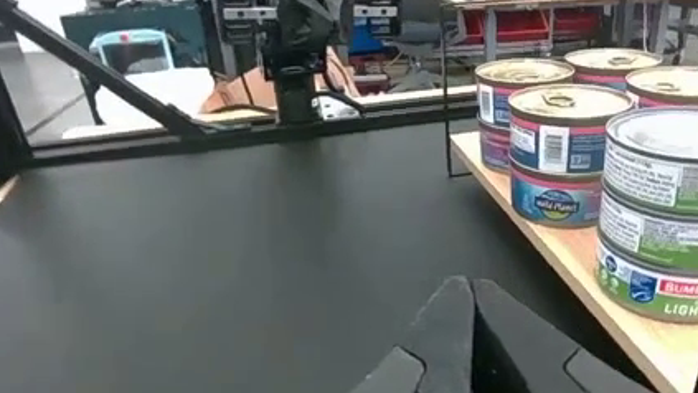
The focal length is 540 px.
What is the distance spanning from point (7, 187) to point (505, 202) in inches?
23.10

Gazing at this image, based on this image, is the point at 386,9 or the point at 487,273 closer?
the point at 487,273

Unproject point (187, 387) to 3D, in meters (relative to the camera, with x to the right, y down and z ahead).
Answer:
(-0.098, 0.117, 0.341)

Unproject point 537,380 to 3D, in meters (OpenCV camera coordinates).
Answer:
(0.023, 0.023, 0.062)

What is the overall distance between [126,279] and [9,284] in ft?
0.32

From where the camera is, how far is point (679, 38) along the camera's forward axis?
141.77 inches

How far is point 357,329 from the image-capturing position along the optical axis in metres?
0.37

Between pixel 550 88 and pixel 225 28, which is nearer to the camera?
pixel 550 88

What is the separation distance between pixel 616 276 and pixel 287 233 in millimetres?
304

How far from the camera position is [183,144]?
737 millimetres

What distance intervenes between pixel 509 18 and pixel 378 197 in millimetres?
4027

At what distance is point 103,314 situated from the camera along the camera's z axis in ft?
1.39

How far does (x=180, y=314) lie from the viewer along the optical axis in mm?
412

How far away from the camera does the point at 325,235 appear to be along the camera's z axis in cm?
49.4

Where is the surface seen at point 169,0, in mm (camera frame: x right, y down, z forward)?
(-977, -1081, 3136)

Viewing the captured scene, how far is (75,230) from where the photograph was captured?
56.0cm

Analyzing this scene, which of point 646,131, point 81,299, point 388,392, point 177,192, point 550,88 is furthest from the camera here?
point 177,192

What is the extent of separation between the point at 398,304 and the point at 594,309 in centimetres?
14.4

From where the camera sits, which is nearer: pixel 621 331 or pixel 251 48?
pixel 621 331

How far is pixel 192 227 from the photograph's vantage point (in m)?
0.54

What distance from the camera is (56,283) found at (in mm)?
472

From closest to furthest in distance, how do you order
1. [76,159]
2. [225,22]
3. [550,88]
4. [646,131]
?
[646,131] → [550,88] → [225,22] → [76,159]

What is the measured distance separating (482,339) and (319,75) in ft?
2.30
